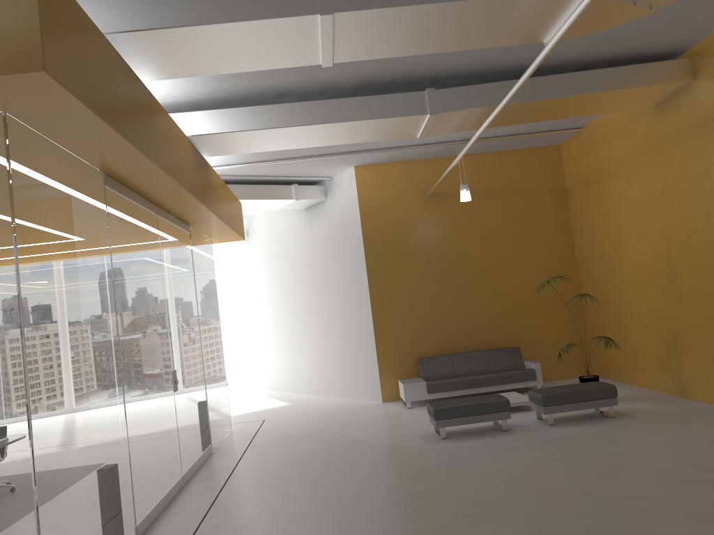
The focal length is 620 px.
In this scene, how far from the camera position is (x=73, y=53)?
386cm

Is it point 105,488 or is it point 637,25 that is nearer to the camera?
point 105,488

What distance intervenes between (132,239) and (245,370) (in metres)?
11.3

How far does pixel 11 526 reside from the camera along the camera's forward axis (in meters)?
3.72

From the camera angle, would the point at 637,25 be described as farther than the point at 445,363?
No

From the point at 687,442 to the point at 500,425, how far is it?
7.84ft

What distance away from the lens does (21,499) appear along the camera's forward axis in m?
3.74

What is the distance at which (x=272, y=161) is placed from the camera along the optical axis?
10638 mm

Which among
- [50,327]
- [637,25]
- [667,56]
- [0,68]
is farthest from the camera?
[667,56]

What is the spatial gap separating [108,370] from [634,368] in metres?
8.25

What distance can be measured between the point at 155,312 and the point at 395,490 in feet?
10.4

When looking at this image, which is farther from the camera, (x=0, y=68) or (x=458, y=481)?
(x=458, y=481)

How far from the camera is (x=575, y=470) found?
593cm

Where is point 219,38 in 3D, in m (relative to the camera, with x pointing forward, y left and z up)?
(5.06, 1.13, 1.87)

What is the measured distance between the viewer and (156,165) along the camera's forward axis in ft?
18.4

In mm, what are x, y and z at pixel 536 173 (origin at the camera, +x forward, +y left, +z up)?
(11961, -3473, 1814)

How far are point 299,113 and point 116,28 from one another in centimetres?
288

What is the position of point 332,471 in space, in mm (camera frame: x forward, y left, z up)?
(6980, 279, -2302)

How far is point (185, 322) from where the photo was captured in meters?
8.15

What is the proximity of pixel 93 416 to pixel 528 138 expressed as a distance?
8990 mm

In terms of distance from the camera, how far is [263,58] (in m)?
5.55

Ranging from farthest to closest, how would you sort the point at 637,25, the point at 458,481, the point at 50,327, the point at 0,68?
the point at 637,25, the point at 458,481, the point at 50,327, the point at 0,68

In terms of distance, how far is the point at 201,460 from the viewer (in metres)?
8.09
